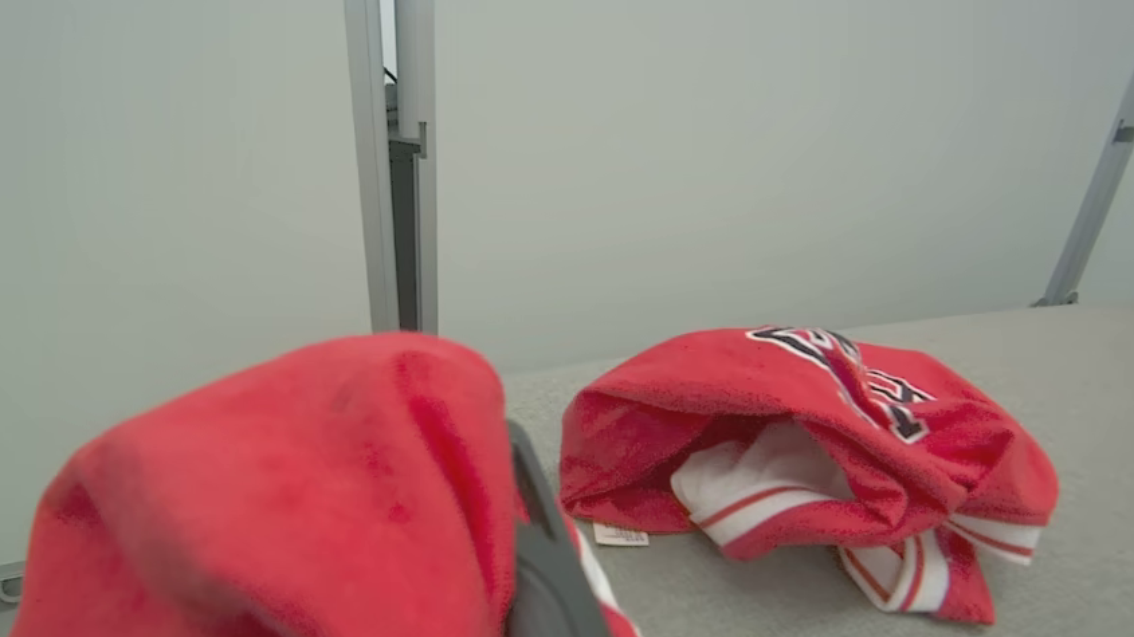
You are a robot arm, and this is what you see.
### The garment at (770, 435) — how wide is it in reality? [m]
0.085 metres.

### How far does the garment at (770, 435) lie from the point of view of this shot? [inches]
10.9 inches.

